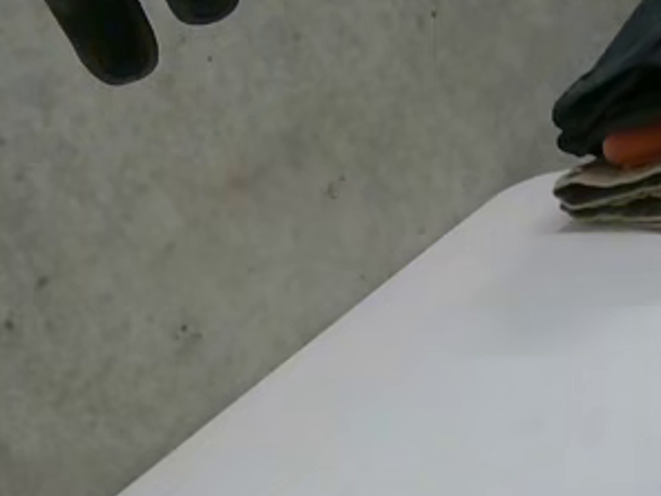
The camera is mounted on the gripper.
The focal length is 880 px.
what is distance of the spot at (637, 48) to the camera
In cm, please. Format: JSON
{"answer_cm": 61.9}
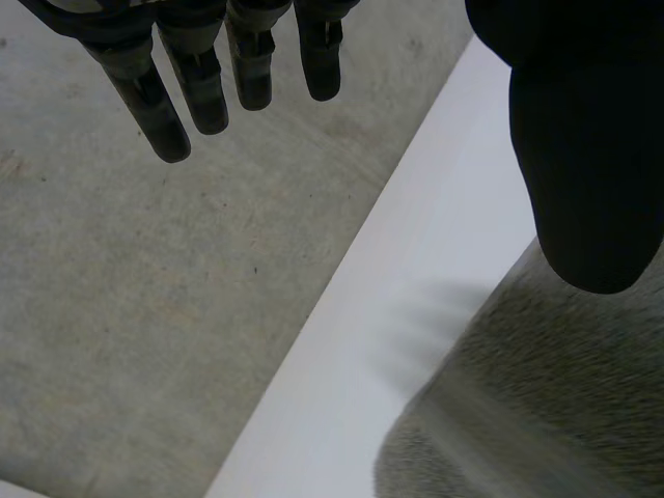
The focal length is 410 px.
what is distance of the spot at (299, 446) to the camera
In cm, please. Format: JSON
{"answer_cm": 38.5}
